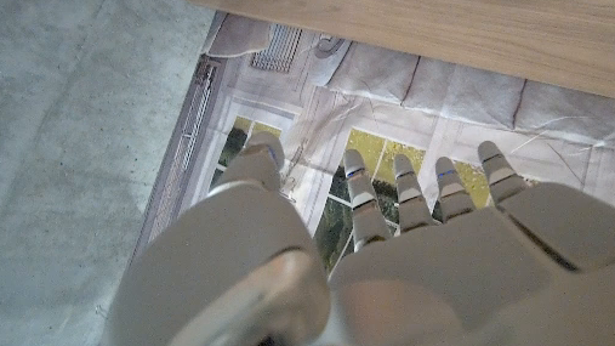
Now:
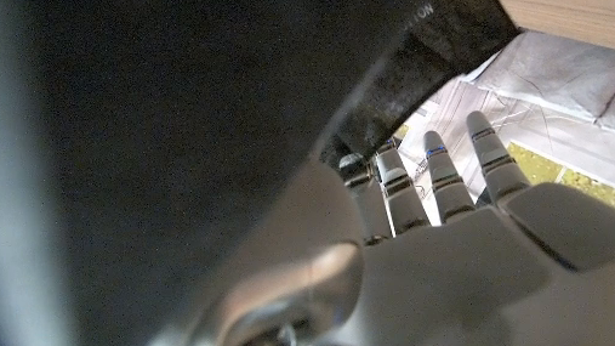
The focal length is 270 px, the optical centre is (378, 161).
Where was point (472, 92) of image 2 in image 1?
[325, 94]
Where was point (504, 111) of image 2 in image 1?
[347, 105]
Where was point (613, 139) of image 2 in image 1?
[411, 114]
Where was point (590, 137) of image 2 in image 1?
[398, 115]
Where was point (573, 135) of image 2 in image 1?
[389, 116]
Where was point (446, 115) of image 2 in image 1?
[309, 116]
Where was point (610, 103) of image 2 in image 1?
[408, 90]
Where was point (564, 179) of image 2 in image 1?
[387, 148]
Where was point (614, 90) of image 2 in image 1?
[410, 81]
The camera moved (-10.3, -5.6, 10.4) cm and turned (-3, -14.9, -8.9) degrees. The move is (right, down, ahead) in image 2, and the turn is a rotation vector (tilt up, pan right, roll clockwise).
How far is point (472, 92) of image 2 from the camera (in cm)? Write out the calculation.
Same point in image 1: (325, 94)
Lens distortion: small, but non-square pixels can throw off triangulation
Depth by eye ≈ 47.7 cm
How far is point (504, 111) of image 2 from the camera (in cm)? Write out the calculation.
Same point in image 1: (347, 105)
Lens distortion: small
With the camera's turn undone = (347, 105) rotated by (3, 14.9, 8.9) degrees = (428, 91)
Shift in x = 428 - 504 = -76 px
Pixels from centre = 428 - 378 = 50 px
Depth = (focal length * move right - pixels from centre * move ahead) / shift = (270 * (-10.3) - 50 * 10.4) / (-76) = (-2781 - 520) / (-76) = -3301 / (-76) = 43.4 cm
